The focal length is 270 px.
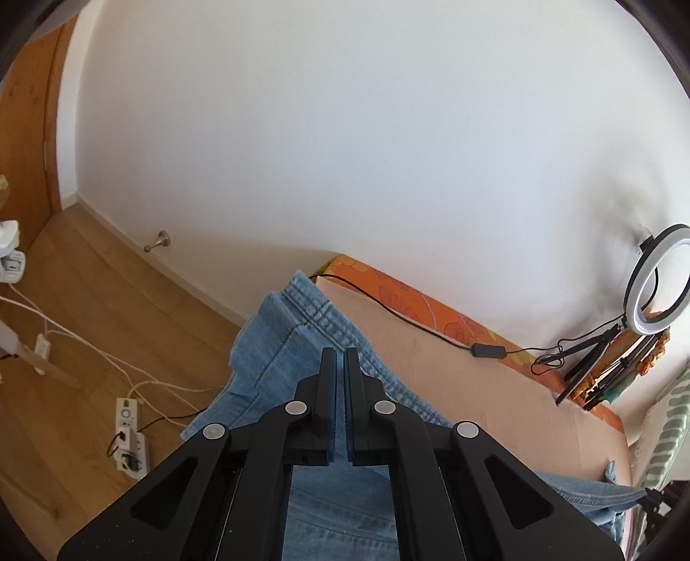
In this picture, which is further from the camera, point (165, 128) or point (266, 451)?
point (165, 128)

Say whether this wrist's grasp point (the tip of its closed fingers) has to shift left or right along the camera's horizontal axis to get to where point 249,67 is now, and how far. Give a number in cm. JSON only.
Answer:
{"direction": "left", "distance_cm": 14.0}

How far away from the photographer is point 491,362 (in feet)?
1.173

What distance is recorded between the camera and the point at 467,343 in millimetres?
373

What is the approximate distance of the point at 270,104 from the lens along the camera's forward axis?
1.043ft

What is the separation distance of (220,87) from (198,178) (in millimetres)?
181

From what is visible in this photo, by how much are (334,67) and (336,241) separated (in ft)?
0.886

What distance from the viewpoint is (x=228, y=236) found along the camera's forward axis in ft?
1.592

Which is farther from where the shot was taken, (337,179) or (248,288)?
(248,288)

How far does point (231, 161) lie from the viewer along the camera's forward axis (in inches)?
15.34

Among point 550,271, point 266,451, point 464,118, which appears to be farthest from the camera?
point 550,271

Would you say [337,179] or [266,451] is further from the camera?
[337,179]

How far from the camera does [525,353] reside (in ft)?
1.361

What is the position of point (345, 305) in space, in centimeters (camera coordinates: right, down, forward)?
(0.6, 2.2, 33.3)

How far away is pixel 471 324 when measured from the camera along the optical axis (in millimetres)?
413

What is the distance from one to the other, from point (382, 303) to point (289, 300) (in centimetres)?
21.6

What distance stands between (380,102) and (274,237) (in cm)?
28.5

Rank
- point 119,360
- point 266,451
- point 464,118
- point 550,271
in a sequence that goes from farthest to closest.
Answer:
point 119,360, point 550,271, point 464,118, point 266,451

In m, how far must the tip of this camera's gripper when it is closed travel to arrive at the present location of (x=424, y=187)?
0.290

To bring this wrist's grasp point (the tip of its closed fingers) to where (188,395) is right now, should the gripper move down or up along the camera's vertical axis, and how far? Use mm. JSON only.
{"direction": "down", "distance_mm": 186}

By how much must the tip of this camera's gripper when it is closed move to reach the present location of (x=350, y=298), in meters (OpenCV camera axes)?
(0.013, -0.020, 0.214)

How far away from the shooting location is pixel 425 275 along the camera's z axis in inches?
16.16

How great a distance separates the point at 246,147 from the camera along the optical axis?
369mm

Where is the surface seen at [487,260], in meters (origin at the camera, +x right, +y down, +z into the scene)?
(0.225, -0.041, 0.362)

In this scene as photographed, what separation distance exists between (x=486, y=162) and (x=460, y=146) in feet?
0.132

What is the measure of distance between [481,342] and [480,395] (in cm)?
10.8

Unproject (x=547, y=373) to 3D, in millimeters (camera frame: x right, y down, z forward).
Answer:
(415, 174, 394)
